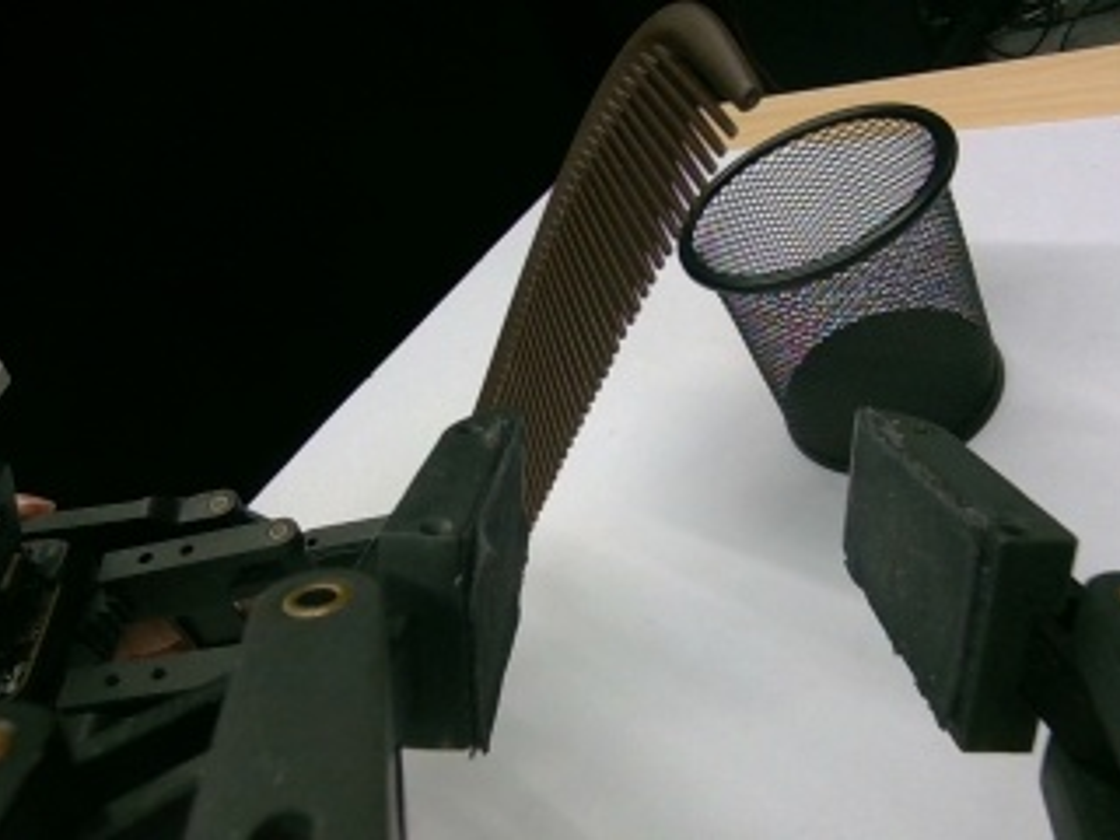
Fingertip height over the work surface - 15 centimetres.
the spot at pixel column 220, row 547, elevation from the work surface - 13 centimetres.
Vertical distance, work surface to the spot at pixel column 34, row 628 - 15 centimetres.
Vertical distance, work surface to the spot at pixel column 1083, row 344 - 0 centimetres.
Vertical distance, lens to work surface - 22 centimetres.
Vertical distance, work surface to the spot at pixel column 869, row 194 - 7 centimetres.
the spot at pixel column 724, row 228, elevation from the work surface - 9 centimetres.
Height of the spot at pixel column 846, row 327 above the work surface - 7 centimetres.
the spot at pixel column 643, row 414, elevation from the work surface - 0 centimetres.
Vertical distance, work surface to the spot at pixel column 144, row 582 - 14 centimetres.
